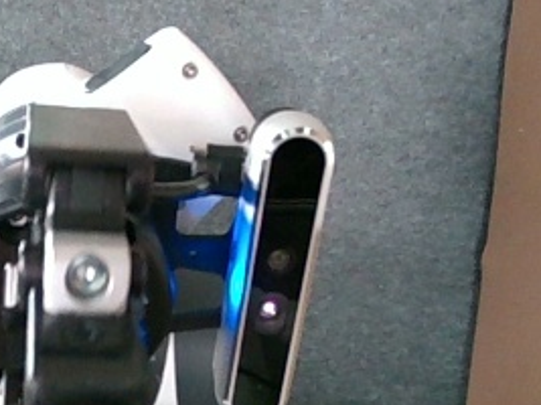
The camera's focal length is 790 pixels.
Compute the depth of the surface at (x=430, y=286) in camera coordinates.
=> 154.1 centimetres
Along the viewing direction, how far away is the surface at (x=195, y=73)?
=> 30.3 centimetres
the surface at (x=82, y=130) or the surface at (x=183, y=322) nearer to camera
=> the surface at (x=82, y=130)
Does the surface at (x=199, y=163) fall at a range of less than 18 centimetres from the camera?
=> no
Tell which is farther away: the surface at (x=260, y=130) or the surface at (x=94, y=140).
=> the surface at (x=260, y=130)
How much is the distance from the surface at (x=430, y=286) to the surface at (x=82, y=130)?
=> 141.2 centimetres
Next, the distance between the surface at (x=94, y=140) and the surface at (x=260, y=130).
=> 9.8 centimetres
